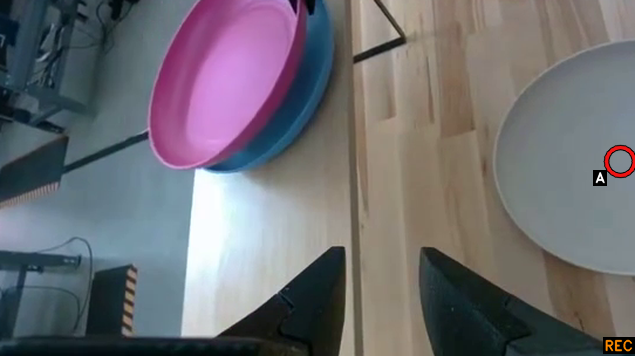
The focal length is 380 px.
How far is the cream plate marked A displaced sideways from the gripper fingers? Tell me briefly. Probably 22.4 centimeters to the right.
